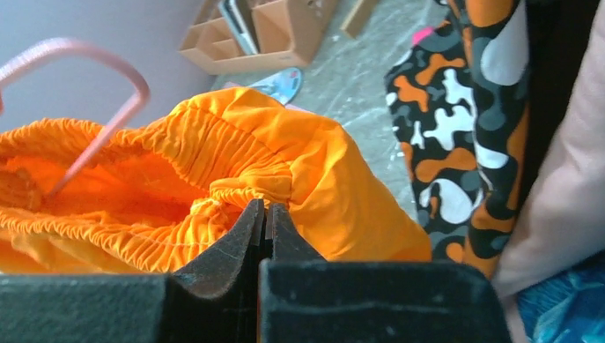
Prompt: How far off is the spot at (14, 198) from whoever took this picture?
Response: 19.9 cm

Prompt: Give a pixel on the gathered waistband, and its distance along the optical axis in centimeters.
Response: (170, 168), 19.8 cm

